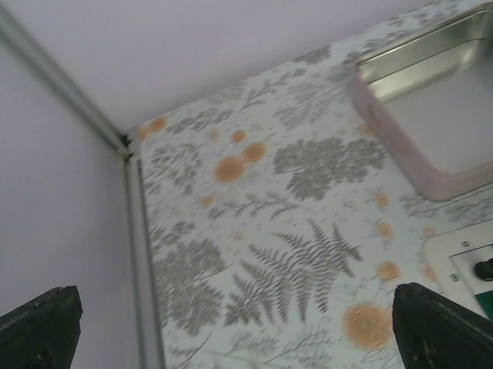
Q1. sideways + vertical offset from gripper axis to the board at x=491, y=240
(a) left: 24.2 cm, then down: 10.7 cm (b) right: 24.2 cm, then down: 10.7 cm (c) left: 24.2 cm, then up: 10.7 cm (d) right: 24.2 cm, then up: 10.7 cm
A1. b

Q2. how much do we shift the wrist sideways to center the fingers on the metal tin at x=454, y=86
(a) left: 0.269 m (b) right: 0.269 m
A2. b

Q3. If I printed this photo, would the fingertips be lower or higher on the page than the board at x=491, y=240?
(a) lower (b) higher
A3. a

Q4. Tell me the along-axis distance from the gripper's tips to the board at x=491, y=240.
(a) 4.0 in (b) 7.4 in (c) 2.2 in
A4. b

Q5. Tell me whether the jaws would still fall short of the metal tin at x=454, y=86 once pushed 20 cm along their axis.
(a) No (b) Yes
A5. b

